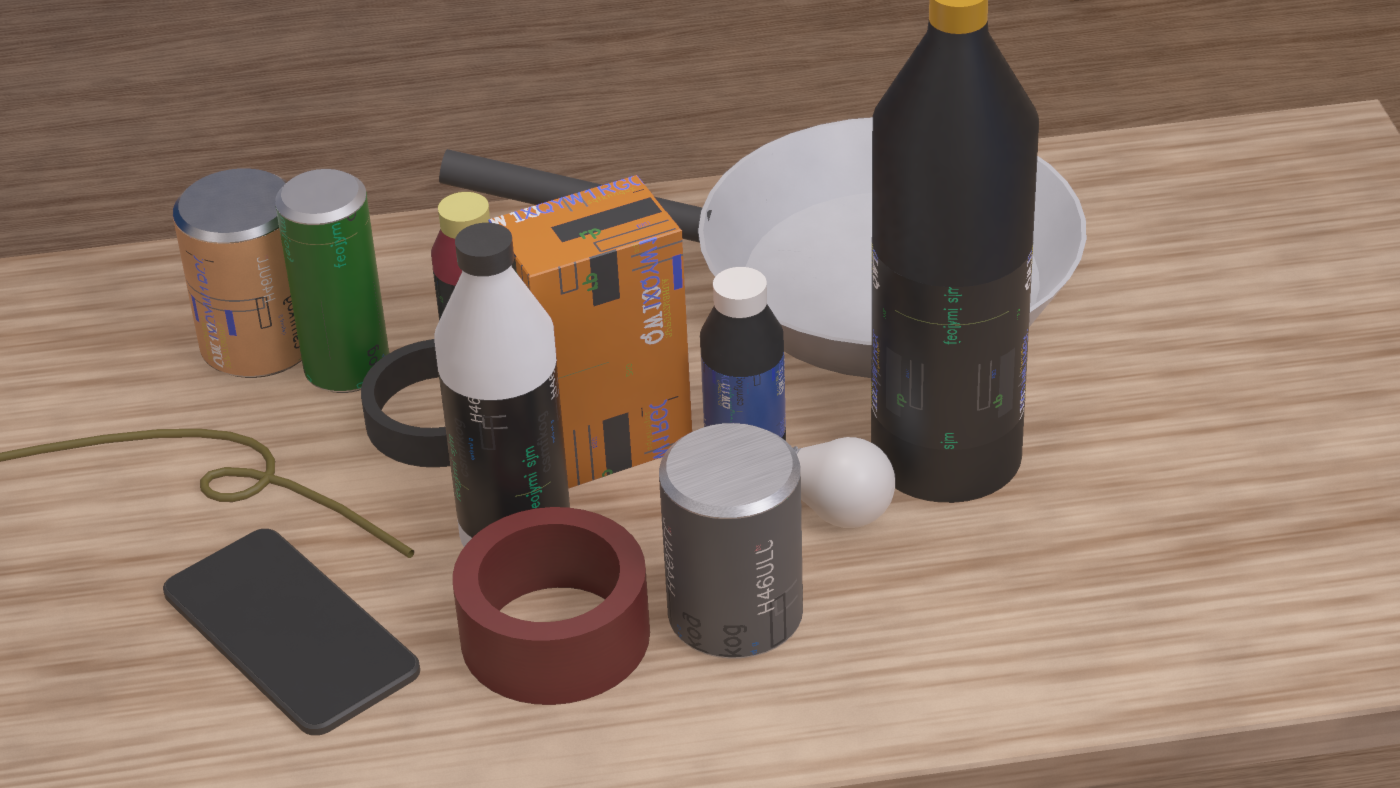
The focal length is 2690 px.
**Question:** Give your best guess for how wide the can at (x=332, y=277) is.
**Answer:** Around 0.05 m.

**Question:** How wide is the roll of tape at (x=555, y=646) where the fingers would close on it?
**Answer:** Around 0.10 m.

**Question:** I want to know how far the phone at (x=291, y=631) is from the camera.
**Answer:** Around 1.46 m.

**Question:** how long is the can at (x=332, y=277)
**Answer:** Around 0.14 m.

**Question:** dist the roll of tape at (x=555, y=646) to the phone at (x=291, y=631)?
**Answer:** Around 0.16 m.

